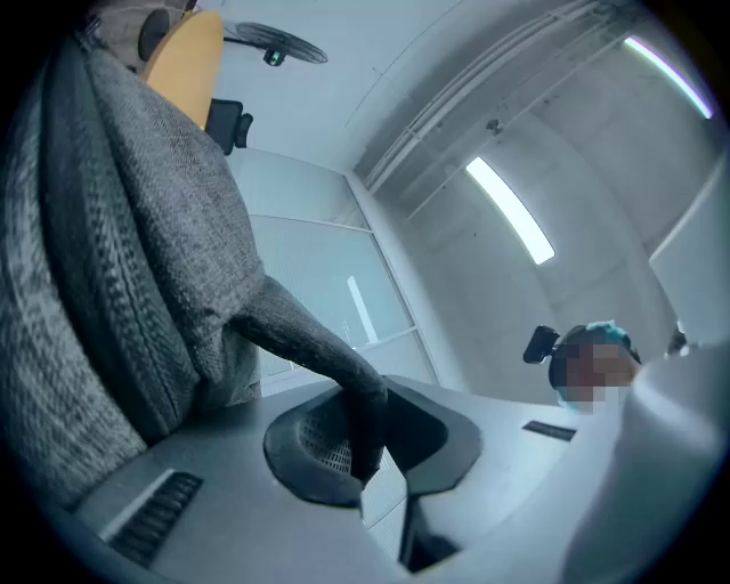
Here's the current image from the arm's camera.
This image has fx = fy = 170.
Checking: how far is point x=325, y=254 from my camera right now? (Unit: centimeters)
128.8 centimeters

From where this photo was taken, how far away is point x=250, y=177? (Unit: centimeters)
114.0 centimeters

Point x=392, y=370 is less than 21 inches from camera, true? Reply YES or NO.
NO

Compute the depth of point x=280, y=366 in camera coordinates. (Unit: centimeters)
78.6 centimeters

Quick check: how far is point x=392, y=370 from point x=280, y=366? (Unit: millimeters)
760 millimeters

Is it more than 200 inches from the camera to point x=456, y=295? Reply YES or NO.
NO

